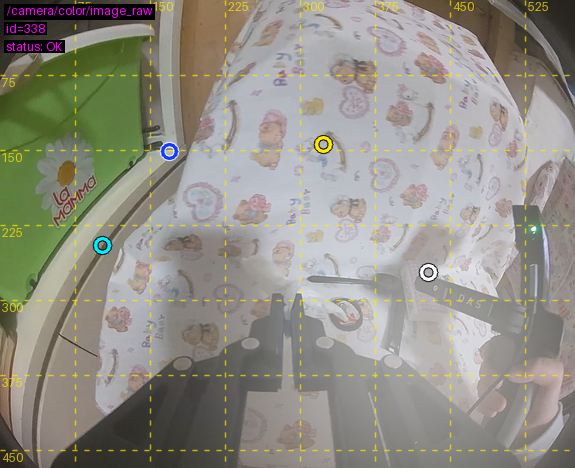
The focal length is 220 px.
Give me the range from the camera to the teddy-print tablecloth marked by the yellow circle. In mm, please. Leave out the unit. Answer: 171
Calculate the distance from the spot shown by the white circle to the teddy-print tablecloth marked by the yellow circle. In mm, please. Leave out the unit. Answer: 201
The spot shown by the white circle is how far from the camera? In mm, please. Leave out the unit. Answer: 235
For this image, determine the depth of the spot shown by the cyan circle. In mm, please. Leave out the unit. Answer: 244
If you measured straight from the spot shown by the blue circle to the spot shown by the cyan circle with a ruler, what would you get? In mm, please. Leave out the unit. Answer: 241
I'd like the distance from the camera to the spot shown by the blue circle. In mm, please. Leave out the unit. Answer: 384
